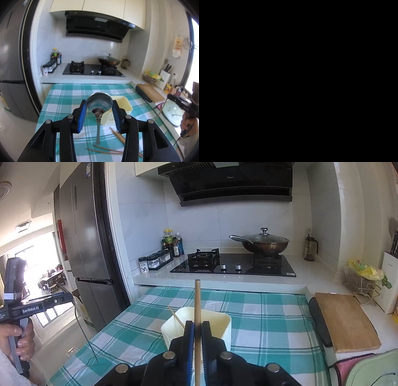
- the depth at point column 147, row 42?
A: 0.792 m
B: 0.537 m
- A: 0.792 m
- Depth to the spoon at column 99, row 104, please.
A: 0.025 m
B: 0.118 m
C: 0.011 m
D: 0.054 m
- B: 0.118 m
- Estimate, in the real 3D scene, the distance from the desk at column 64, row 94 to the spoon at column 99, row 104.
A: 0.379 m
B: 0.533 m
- B: 0.533 m
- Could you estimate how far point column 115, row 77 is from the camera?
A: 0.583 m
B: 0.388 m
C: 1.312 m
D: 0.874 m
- D: 0.874 m
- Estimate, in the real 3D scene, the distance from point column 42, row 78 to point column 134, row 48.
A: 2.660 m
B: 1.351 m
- B: 1.351 m
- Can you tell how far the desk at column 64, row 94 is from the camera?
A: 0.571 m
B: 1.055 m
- A: 0.571 m
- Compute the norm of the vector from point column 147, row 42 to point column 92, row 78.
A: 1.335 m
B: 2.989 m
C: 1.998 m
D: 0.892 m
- D: 0.892 m
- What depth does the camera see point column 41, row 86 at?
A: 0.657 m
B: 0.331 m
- A: 0.657 m
